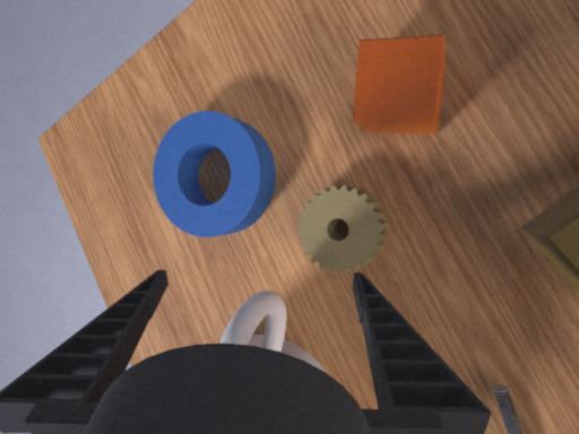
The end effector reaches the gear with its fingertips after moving 29 mm to the right, 8 mm up and 26 mm forward.
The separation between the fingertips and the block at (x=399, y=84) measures 94 mm.
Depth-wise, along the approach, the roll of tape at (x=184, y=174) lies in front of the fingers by 65 mm.
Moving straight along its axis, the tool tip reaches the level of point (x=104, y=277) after 74 mm.
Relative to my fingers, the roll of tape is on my left.
